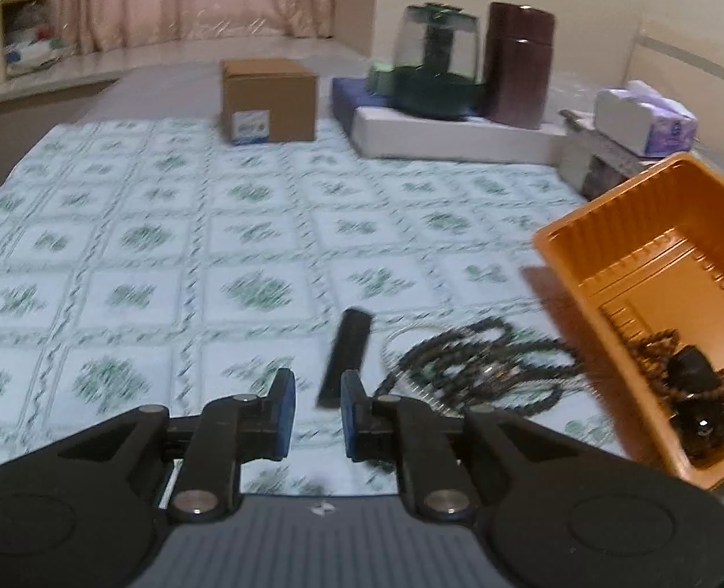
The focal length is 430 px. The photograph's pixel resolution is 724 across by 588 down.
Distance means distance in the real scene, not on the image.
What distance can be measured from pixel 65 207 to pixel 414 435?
0.450 m

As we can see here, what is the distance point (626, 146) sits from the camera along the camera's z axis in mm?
442

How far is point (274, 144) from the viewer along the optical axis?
1.836 ft

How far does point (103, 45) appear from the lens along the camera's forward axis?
58.24 inches

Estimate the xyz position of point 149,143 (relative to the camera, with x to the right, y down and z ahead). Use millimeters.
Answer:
(-299, -213, 528)

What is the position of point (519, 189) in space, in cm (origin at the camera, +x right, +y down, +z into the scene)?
(20.9, -13.5, 52.7)

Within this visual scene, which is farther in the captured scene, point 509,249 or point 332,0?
point 332,0

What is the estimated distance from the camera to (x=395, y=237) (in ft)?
1.308

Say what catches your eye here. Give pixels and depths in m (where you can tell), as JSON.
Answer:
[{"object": "flat black bar", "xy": [346, 365]}, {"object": "orange plastic tray", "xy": [638, 232], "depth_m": 0.357}, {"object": "brown canister", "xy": [517, 65], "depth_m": 0.542}, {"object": "cardboard box", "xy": [269, 100], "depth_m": 0.523}, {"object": "glass teapot", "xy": [437, 63]}]

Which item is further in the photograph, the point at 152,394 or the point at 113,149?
the point at 113,149

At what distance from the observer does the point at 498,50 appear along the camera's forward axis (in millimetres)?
542

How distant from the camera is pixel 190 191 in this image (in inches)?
16.93

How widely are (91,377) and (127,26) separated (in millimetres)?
1992

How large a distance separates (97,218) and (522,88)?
59.4 centimetres

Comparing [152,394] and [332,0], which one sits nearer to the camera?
[152,394]

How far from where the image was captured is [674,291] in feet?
1.026

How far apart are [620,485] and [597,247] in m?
0.358

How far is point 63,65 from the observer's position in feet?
4.170
